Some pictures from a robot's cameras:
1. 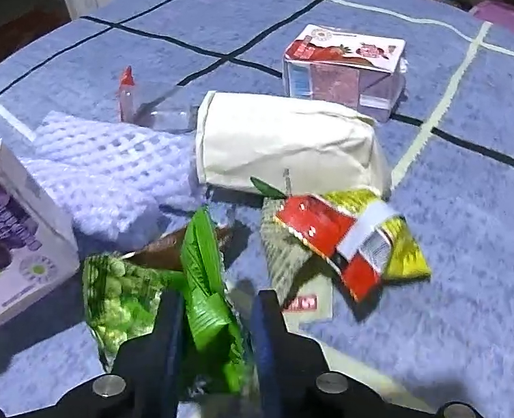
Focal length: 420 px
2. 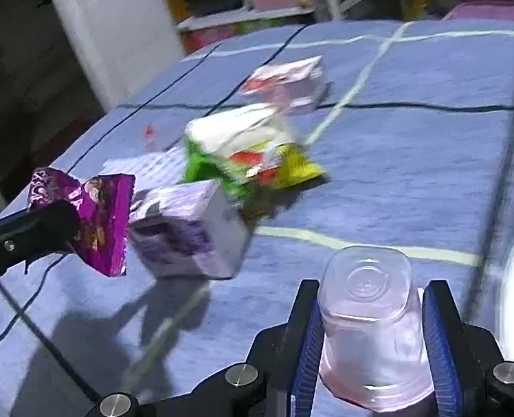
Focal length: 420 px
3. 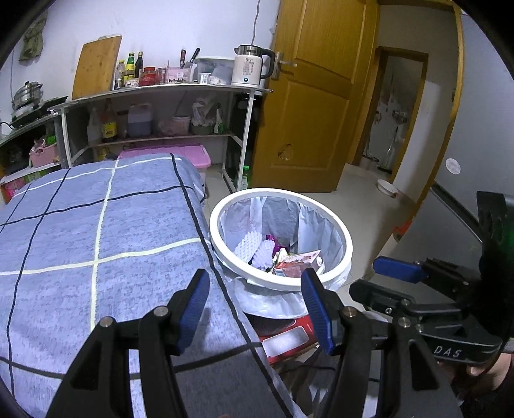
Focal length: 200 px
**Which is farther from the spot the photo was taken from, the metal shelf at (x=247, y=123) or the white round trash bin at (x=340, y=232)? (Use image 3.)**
the metal shelf

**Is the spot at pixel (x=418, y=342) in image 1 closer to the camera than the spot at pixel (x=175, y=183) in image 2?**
yep

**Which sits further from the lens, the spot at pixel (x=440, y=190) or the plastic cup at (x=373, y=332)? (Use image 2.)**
the spot at pixel (x=440, y=190)

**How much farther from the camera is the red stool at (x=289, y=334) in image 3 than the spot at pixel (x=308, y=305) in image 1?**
252 mm

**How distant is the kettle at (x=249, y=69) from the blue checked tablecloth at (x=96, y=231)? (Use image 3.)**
922 mm

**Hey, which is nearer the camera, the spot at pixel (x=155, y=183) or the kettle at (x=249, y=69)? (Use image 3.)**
the spot at pixel (x=155, y=183)

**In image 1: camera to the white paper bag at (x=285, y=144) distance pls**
182 mm

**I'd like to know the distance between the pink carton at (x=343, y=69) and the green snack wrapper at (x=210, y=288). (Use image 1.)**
172 mm

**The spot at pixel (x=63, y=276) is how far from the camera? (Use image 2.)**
340 mm

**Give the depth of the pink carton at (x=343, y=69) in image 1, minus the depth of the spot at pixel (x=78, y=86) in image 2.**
-2710 mm

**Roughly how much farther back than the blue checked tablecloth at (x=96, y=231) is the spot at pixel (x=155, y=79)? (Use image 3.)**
618 mm

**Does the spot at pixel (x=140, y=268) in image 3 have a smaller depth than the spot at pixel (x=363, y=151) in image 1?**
nope

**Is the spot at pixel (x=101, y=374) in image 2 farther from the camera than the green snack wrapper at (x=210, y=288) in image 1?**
yep

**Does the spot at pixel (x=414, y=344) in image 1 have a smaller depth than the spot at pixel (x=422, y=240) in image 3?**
yep

